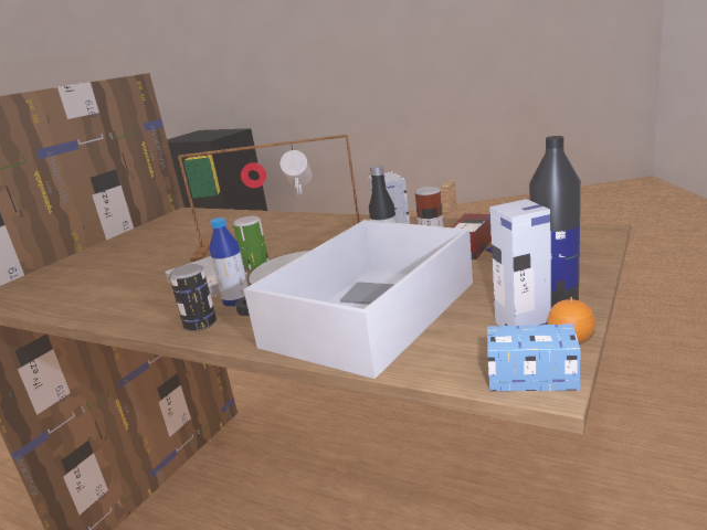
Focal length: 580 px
For the can seen at <251, 242> versus the surface at <344, 296>, the deeper object is the can seen at <251, 242>.
The estimated depth of the surface at <4, 345> from the camera is 1.61 m.
The camera depth at the box seen at <534, 358> is 0.81 m.
The 3D distance between the surface at <344, 296> and the surface at <383, 329> comes to 0.29 m.
The distance from the camera to the mug seen at <296, 169> comes out to 1.52 m.
